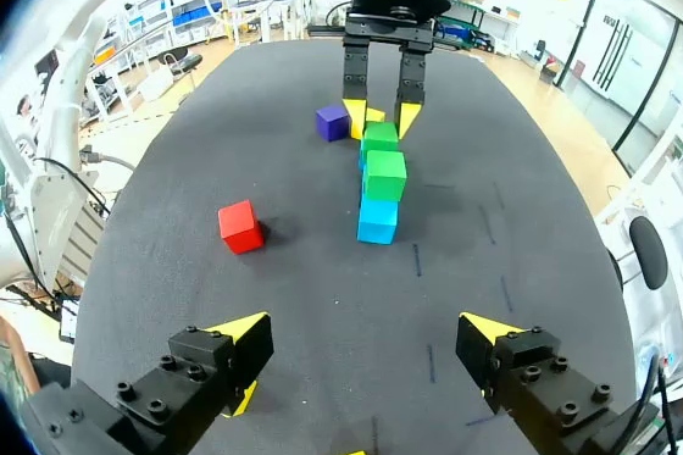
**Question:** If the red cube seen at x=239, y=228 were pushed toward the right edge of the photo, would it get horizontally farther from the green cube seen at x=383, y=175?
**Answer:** no

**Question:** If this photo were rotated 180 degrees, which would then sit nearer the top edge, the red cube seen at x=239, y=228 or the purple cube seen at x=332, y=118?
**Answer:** the red cube

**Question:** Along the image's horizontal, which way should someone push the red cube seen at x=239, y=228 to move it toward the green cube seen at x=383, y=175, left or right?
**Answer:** right

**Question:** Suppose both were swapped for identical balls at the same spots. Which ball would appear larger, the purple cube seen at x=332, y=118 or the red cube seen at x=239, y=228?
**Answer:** the red cube

